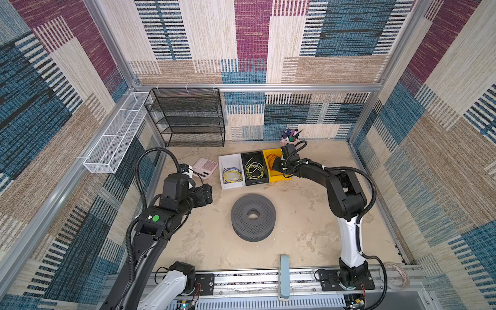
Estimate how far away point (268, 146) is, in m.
1.204
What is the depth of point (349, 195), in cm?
58.9
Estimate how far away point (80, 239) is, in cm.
64.8
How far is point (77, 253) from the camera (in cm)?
63.4
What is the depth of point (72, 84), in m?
0.635
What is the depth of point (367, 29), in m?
0.806
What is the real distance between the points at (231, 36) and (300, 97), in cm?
46.2
